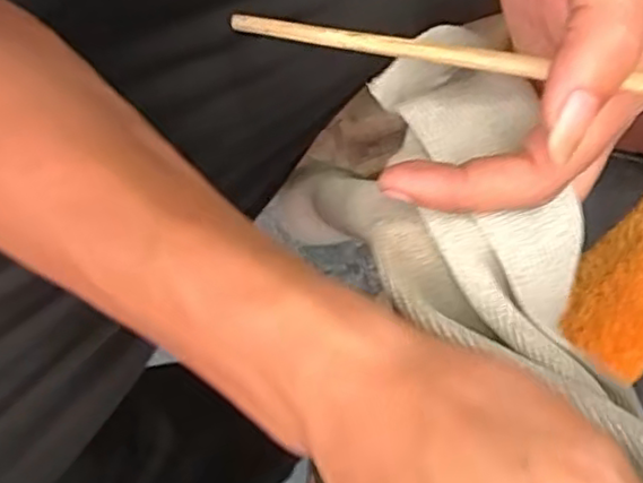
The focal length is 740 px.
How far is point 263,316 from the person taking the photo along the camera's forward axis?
0.23 meters

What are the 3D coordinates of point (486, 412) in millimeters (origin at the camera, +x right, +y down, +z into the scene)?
(44, 45, 192)

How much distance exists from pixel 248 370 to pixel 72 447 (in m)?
0.14

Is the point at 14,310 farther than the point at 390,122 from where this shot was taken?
No

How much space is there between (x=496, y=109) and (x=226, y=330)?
123mm

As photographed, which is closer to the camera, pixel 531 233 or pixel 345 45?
pixel 531 233

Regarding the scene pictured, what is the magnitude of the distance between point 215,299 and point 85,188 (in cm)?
6.3

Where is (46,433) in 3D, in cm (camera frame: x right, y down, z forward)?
(-11.5, 8.1, 33.3)

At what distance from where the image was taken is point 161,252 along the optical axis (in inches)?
9.66

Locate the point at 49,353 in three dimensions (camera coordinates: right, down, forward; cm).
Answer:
(-11.7, 4.9, 34.2)

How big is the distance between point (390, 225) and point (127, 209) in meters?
0.09

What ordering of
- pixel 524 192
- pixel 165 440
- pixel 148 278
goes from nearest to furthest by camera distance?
1. pixel 524 192
2. pixel 148 278
3. pixel 165 440

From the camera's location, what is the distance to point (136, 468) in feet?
1.37

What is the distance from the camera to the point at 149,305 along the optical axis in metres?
0.25

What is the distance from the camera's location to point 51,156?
0.865 feet

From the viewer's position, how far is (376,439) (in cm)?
20.2

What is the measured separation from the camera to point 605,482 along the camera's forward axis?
17.9cm

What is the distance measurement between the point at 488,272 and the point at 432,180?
35mm

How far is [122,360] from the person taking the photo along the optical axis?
1.182ft

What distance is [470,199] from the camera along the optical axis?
0.744 ft

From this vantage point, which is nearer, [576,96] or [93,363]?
[576,96]

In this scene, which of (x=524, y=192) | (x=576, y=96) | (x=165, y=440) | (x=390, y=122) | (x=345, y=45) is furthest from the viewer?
(x=390, y=122)

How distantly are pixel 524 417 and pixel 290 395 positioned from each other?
0.235 feet
